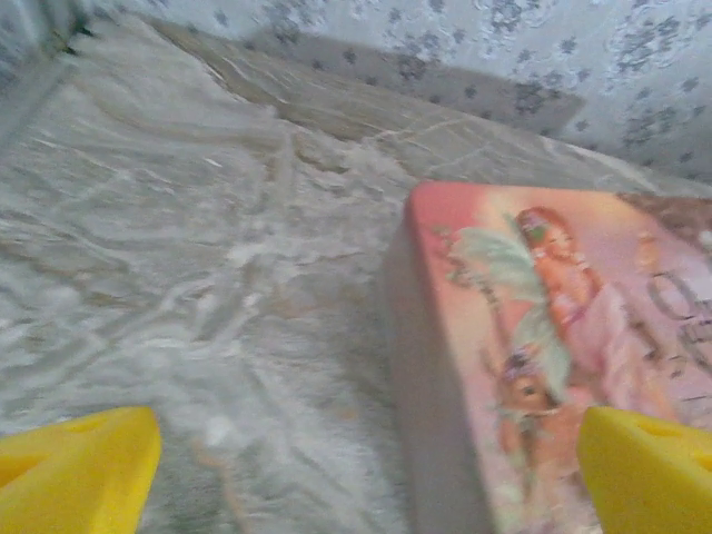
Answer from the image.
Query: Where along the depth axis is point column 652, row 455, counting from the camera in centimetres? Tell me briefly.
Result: Measured from the camera, point column 652, row 455 is 7 cm away.
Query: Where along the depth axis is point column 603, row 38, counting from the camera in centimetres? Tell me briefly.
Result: Measured from the camera, point column 603, row 38 is 35 cm away.
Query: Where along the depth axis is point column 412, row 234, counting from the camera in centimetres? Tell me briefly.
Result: Measured from the camera, point column 412, row 234 is 22 cm away.
